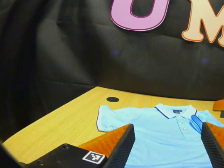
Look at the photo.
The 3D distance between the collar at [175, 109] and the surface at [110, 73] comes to 36.2 centimeters.
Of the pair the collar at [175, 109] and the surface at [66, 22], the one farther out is the surface at [66, 22].
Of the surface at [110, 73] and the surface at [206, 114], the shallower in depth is the surface at [206, 114].
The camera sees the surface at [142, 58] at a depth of 59.4 centimeters.
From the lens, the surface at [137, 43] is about 58.4 centimeters away.
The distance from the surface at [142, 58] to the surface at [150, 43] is 8.6 centimeters.
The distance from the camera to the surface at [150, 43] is 56.2 centimeters.
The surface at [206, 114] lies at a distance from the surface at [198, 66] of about 27.8 centimeters.
